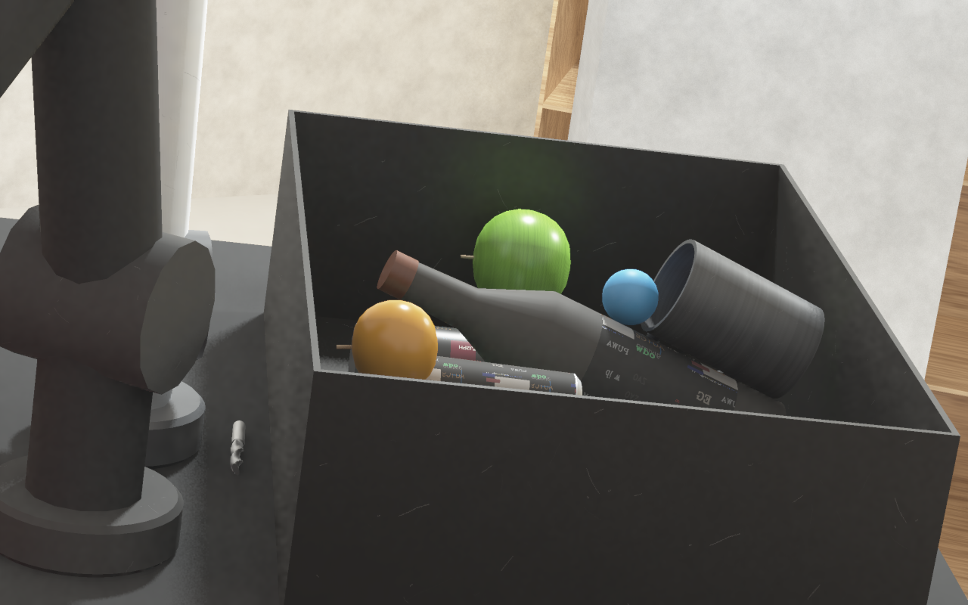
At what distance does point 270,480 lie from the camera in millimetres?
2076

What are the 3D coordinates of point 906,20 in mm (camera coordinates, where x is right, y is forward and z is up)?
(489, 3475, 326)

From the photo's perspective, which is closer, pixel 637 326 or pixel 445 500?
pixel 445 500

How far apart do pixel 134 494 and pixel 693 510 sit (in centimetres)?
35.7

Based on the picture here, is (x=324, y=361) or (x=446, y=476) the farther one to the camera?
(x=324, y=361)

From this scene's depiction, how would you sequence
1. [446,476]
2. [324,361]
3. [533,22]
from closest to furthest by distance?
1. [446,476]
2. [324,361]
3. [533,22]

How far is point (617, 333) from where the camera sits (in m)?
2.104

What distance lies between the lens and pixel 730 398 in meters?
2.118

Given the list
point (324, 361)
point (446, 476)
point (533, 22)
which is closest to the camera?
point (446, 476)

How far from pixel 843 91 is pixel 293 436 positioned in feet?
5.603

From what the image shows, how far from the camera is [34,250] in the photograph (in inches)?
72.99

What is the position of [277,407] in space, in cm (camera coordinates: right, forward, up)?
(-14.5, 211.1, -7.4)

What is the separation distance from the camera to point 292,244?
213.2 cm

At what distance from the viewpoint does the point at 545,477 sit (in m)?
1.831

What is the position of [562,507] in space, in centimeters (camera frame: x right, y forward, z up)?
(4.8, 183.8, -12.6)

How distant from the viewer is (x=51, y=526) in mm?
1867

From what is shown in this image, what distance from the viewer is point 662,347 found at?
2.122 m

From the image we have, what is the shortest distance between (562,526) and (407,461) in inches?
4.14

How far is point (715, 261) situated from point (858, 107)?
143.8 cm

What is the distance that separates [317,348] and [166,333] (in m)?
0.098

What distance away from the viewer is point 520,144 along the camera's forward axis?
2382 mm

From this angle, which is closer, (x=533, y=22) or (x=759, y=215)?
(x=759, y=215)

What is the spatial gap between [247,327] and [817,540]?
659 millimetres
